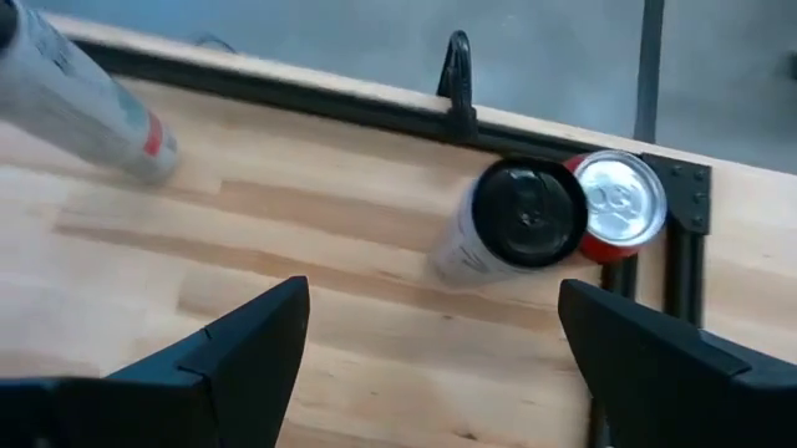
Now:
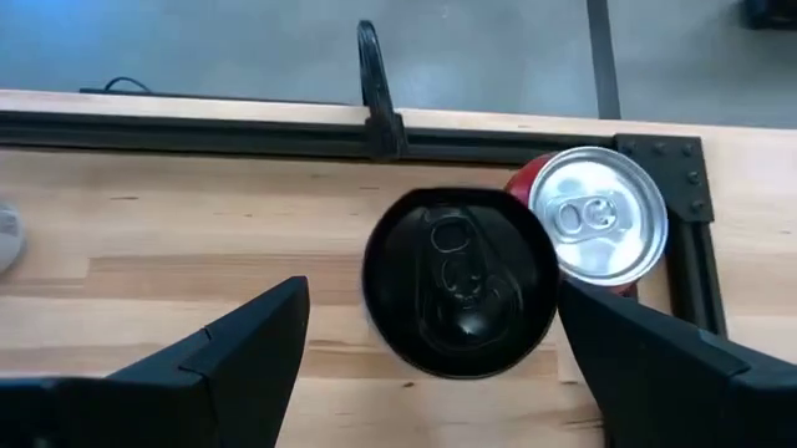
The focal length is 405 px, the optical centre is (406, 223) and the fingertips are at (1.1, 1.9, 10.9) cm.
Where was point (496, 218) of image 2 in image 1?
[555, 180]
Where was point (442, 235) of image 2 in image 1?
[523, 186]
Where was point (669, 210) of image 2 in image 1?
[671, 211]
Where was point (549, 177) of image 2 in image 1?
[588, 167]
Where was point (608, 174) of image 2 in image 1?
[630, 174]
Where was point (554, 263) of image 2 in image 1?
[585, 220]
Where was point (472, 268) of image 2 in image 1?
[537, 208]
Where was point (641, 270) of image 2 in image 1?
[640, 239]
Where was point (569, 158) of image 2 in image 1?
[604, 157]
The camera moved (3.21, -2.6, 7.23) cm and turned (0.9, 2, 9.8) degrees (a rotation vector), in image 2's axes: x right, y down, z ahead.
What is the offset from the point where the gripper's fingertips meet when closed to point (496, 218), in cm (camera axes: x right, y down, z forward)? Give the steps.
Match in image 1: (555, 180)
Lens distortion: small
Without the rotation = (555, 180) rotated by (-0.9, -2, -9.8) degrees = (530, 164)
Shift in y = 164 - 218 = -54 px
Pixels from centre = 164 - 223 = -59 px
Depth = (focal length * move down - pixels from centre * move ahead) / shift = (405 * (-2.6) - (-59) * 7.23) / (-54) = (-1053 - (-426.57)) / (-54) = -626.43 / (-54) = 11.6 cm
Right of the camera = (x - centre x) * depth / focal length = (496 - 406) * 11.6 / 405 = 2.6 cm
Down from the camera = (y - centre y) * depth / focal length = (218 - 223) * 11.6 / 405 = -0.1 cm
Offset = (right, down, depth) - fingertips = (2.6, -0.1, 11.6) - (1.1, 1.9, 10.9) = (1.5, -2.0, 0.7) cm
Between the fingers? maybe
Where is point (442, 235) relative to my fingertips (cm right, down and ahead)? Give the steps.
Match in image 1: (523, 186)
Lens distortion: small
Without the rotation = (523, 186) rotated by (-0.9, -2, -9.8) degrees = (500, 175)
Shift in y = 175 - 235 = -60 px
Pixels from centre = 175 - 223 = -48 px
Depth = (focal length * move down - pixels from centre * move ahead) / shift = (405 * (-2.6) - (-48) * 7.23) / (-60) = (-1053 - (-347.04)) / (-60) = -705.96 / (-60) = 11.8 cm
Right of the camera = (x - centre x) * depth / focal length = (442 - 406) * 11.8 / 405 = 1.0 cm
Down from the camera = (y - centre y) * depth / focal length = (235 - 223) * 11.8 / 405 = 0.3 cm
Offset = (right, down, depth) - fingertips = (1.0, 0.3, 11.8) - (1.1, 1.9, 10.9) = (-0.1, -1.6, 0.9) cm
Between the fingers? maybe
